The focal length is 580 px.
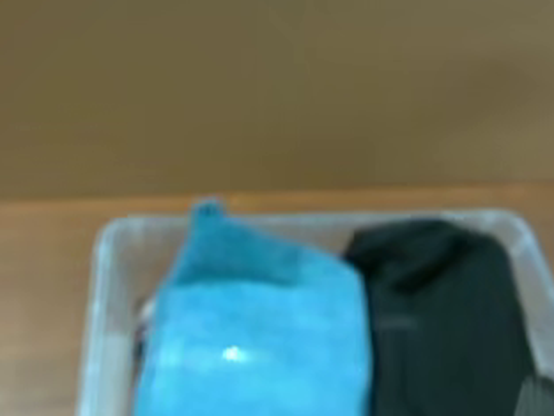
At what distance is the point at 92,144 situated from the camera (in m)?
0.60

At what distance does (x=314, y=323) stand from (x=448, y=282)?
0.431ft

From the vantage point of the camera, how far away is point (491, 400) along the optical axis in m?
0.44

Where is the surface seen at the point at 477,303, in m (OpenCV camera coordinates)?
(0.169, 0.081, 0.498)

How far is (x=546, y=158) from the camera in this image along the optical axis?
0.71m

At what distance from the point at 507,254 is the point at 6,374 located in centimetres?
48.3

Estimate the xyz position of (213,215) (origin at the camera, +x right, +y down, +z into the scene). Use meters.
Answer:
(-0.053, 0.006, 0.471)

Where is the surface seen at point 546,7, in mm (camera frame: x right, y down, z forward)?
(247, -184, 539)

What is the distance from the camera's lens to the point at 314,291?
1.654 ft

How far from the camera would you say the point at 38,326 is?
57.5cm

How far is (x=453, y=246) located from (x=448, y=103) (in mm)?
178

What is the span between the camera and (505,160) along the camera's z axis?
70.8 centimetres

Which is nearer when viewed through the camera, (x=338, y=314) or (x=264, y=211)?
(x=338, y=314)

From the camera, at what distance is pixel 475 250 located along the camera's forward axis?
527 mm

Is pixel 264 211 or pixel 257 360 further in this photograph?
pixel 264 211

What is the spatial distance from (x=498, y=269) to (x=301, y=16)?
0.28 m

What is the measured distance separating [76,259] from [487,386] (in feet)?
1.41

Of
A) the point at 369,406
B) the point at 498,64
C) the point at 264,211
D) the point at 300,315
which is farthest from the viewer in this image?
the point at 264,211

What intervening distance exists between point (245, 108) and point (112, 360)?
28.1cm

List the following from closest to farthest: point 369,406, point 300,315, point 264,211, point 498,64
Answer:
point 369,406
point 300,315
point 498,64
point 264,211

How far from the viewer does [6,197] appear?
2.140 feet

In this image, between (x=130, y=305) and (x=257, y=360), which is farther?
(x=130, y=305)

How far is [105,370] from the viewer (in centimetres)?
43.4
